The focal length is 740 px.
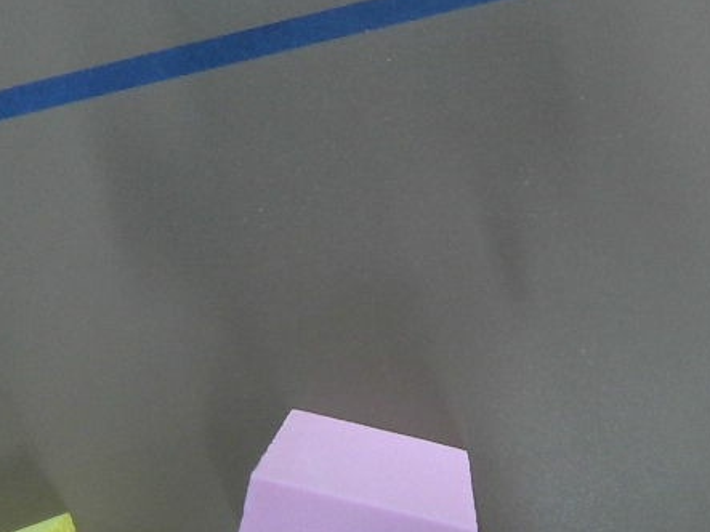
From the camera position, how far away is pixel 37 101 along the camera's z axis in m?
0.261

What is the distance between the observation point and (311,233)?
0.257 metres

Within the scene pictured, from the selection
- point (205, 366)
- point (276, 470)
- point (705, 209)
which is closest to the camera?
point (276, 470)

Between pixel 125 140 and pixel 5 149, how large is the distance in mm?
43

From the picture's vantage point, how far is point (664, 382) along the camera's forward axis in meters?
0.251

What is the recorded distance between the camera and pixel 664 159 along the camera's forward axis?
0.243 metres

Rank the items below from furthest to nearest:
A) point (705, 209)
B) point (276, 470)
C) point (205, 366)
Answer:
point (205, 366)
point (705, 209)
point (276, 470)

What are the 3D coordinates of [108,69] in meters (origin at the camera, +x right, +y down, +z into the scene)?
(-0.085, -0.068, 0.258)

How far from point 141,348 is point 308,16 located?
0.129 meters

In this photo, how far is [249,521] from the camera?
194 millimetres

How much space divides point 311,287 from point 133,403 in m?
0.076

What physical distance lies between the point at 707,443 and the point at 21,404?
0.793ft

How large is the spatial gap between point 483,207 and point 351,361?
70mm

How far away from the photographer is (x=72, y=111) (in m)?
0.261

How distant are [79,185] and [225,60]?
2.65 inches

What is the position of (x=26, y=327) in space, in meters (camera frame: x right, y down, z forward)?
(-0.116, 0.022, 0.270)

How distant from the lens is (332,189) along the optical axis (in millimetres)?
255

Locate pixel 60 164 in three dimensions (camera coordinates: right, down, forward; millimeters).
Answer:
(-103, -36, 263)

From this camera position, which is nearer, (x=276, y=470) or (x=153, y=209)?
(x=276, y=470)

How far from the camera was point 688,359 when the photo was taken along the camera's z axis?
0.249m

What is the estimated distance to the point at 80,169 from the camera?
10.33 inches

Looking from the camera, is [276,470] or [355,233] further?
[355,233]
